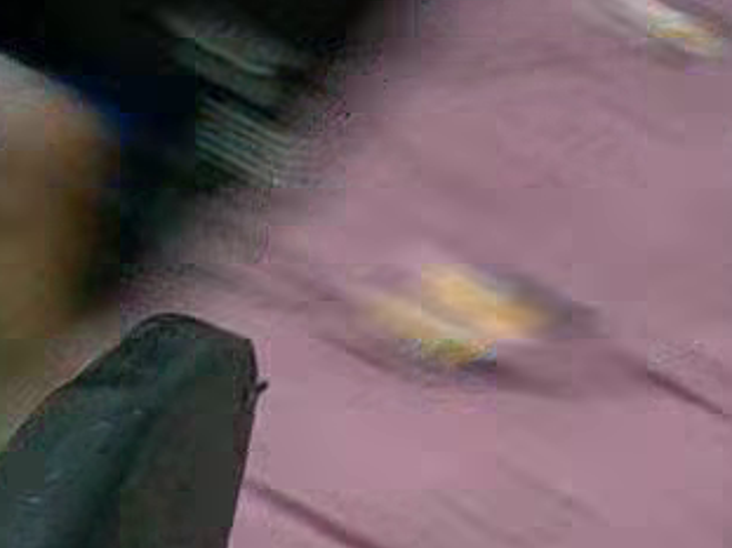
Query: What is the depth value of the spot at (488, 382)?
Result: Depth: 607mm.
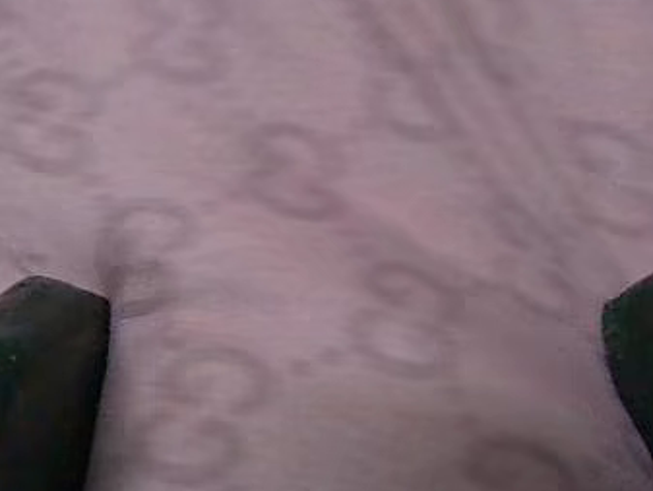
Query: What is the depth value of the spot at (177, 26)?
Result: Depth: 108mm.
